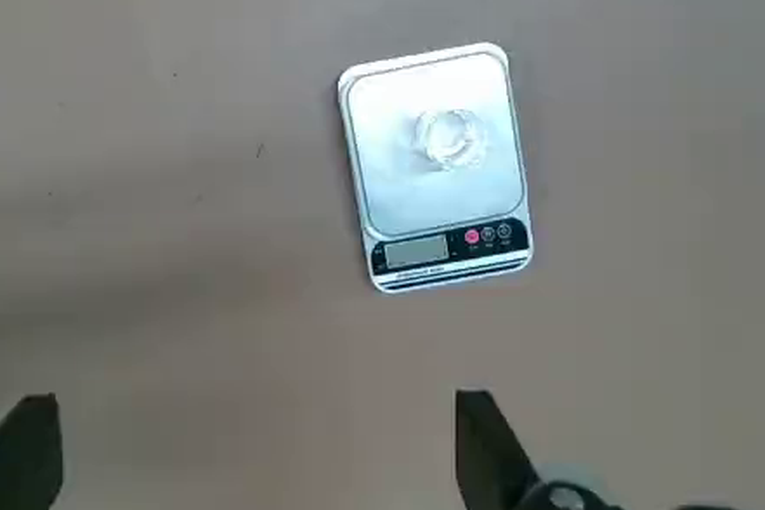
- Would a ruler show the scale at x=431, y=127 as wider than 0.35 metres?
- no
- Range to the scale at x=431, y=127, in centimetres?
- 56 centimetres
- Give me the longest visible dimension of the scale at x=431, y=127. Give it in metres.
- 0.20 metres
